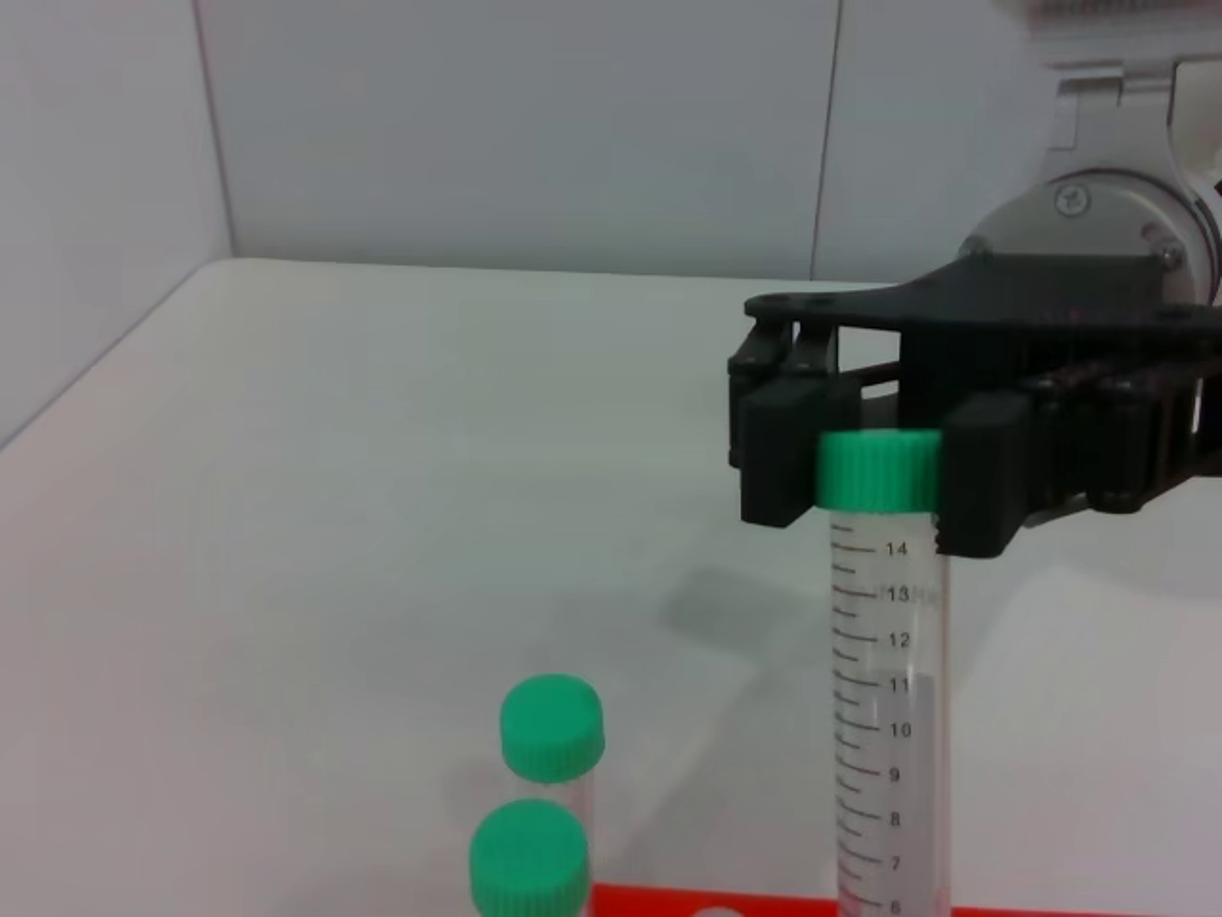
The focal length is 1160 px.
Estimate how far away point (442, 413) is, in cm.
57.9
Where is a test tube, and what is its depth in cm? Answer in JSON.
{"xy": [527, 860], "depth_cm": 19.9}
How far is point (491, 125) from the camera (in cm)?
70.6
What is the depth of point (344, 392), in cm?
59.6
